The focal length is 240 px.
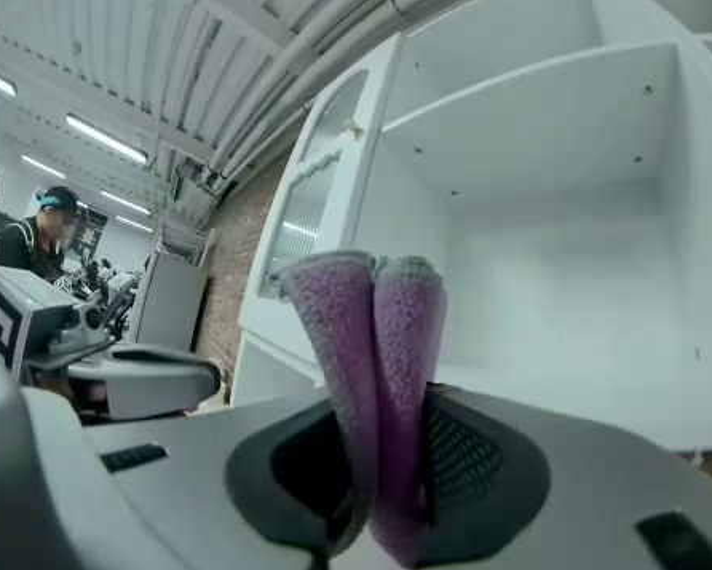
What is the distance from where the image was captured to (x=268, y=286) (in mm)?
422

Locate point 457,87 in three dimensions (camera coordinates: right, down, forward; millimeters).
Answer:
(229, -469, 426)

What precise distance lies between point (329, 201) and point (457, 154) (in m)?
0.205

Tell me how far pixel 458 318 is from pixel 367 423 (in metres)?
0.373

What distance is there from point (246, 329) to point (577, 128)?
0.610 metres

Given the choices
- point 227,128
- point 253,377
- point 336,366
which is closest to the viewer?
point 336,366

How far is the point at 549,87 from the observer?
157 millimetres

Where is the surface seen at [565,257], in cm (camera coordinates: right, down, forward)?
(32.5, -3.7, 28.9)

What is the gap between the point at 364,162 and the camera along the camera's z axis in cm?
29.8

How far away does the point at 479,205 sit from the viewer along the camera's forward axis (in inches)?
16.43

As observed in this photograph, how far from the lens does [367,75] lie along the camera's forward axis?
39.3 centimetres

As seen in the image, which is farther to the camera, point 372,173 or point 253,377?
point 253,377

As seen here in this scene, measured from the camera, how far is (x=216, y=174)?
239.7 centimetres

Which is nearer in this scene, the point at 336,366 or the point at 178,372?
the point at 336,366

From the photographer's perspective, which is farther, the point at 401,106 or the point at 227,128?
the point at 227,128

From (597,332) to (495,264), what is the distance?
0.653 ft

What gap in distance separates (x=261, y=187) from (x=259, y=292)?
1812mm

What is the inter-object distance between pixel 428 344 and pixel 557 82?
303 millimetres

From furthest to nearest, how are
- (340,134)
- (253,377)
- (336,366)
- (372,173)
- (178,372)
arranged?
(253,377) → (340,134) → (372,173) → (178,372) → (336,366)

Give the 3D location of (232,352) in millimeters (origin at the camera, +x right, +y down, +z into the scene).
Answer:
(-763, 416, 1414)

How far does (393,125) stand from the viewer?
0.961 ft

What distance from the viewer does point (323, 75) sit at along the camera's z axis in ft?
3.477

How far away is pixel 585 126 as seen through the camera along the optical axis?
0.179m
